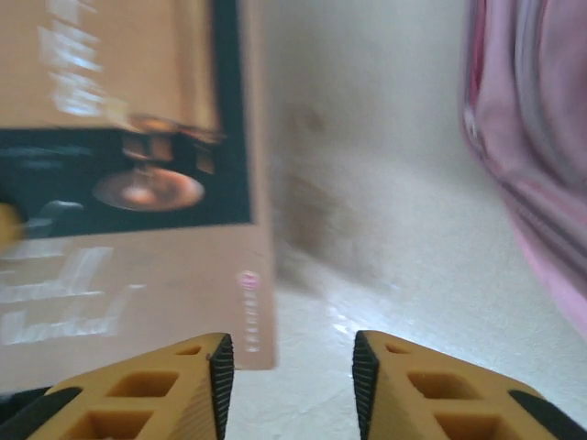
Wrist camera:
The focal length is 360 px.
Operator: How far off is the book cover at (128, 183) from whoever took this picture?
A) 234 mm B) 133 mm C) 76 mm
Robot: B)
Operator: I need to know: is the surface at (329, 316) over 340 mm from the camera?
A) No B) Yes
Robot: A)
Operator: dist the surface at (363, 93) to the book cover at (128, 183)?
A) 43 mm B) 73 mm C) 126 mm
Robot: C)
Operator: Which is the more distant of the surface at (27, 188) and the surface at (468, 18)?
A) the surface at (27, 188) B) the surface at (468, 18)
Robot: B)
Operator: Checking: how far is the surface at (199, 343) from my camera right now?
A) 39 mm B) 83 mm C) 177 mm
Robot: B)
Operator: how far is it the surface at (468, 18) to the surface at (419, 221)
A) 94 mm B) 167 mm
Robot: A)
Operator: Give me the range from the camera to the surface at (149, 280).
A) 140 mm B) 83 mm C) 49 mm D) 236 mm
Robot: A)
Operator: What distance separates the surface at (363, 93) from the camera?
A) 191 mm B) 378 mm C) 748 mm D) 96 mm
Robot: A)
